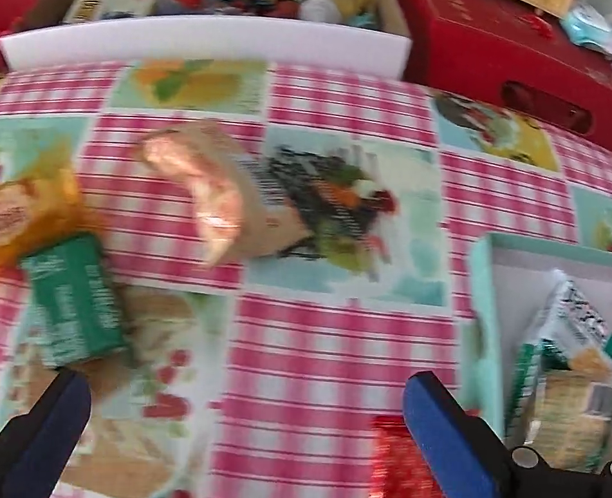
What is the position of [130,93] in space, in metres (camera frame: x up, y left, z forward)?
(0.120, 0.128, 0.261)

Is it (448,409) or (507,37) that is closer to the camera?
(448,409)

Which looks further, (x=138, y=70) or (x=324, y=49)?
(x=324, y=49)

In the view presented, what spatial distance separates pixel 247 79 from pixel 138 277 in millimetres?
172

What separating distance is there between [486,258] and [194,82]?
234mm

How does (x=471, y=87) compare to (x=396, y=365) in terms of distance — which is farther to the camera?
(x=471, y=87)

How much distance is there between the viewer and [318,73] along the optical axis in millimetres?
295

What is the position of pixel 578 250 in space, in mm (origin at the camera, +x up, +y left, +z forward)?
(1, -185, 220)

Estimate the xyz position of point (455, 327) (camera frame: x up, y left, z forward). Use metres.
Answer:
(-0.043, -0.087, 0.213)

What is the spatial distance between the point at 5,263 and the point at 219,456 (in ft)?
0.509

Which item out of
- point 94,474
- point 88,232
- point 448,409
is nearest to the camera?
point 448,409

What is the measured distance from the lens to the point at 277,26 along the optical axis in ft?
0.964

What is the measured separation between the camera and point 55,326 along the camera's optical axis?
0.154 m

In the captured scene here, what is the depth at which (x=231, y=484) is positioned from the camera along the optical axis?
0.154 metres

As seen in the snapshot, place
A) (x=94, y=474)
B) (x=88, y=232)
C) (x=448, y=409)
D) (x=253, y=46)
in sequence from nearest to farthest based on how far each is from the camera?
(x=448, y=409)
(x=94, y=474)
(x=88, y=232)
(x=253, y=46)

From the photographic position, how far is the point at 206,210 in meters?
0.187

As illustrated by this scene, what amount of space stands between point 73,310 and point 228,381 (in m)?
0.082

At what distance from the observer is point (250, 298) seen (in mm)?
204

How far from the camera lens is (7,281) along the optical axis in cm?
18.5

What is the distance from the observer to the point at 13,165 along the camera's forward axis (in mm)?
222

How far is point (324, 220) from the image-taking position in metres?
0.235

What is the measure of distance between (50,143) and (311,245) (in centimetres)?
19.9

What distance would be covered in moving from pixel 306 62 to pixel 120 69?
0.516 ft
